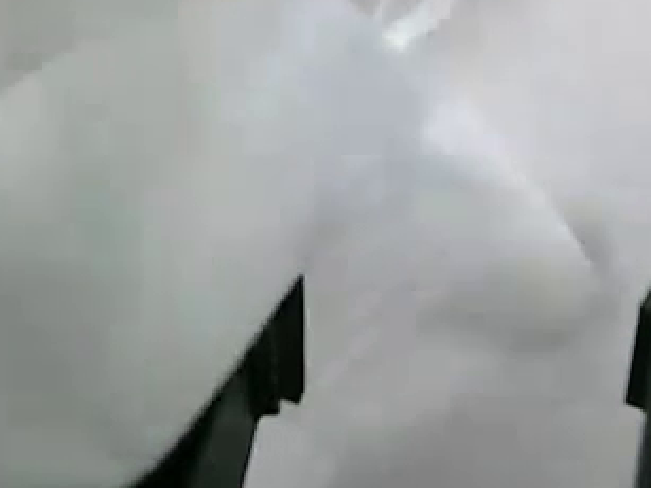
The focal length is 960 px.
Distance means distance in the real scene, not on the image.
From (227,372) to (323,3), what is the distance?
0.188 ft

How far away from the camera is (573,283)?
14.3 centimetres

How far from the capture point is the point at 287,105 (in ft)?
0.481

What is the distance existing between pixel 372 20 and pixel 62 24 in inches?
1.89

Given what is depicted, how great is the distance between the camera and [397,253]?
156 millimetres

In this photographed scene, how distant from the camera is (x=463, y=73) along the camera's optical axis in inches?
5.80

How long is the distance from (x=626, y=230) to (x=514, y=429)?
36mm

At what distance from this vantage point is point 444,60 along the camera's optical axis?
148 millimetres

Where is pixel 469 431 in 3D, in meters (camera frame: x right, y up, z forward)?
(0.022, -0.029, 0.152)

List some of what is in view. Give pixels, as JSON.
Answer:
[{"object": "white shirt", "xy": [202, 71]}]

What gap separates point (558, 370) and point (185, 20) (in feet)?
0.258

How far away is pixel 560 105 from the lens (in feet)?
0.440

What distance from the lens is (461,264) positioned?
0.147 meters

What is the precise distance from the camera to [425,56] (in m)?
0.148

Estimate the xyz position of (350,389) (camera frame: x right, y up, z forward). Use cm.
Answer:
(0.4, -2.2, 14.9)
